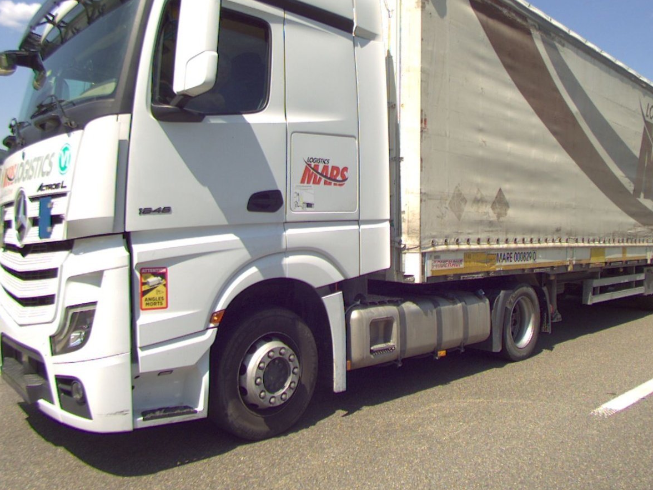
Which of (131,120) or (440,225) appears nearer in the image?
(131,120)

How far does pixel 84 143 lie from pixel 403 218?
9.38 feet

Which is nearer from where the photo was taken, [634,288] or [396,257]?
[396,257]

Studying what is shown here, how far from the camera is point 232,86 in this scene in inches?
139

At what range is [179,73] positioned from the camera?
3499 millimetres

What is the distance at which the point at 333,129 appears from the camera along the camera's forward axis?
4.36 m

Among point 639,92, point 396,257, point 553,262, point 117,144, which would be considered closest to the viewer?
point 117,144

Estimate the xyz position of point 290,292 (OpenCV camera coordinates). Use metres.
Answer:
(-0.33, 0.42, 5.01)

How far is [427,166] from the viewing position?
5.08 meters

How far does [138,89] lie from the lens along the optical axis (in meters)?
3.44

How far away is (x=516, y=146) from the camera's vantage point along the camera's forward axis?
6217 millimetres

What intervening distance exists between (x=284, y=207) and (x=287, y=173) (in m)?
0.27

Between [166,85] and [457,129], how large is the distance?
299cm

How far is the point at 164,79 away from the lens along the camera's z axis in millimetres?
3414

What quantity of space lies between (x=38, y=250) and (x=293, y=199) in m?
2.04

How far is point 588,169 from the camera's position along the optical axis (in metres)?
7.64

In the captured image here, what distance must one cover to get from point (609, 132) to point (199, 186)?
691cm

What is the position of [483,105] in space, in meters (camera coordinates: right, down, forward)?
(1.63, -1.40, 5.73)

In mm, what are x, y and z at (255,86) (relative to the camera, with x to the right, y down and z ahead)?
(-551, -1182, 4229)

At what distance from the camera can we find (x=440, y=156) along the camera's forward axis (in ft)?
17.0

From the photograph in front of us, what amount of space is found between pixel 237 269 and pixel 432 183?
2232mm

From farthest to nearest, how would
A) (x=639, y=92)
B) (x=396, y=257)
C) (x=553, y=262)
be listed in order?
(x=639, y=92) → (x=553, y=262) → (x=396, y=257)

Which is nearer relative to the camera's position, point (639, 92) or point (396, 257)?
point (396, 257)
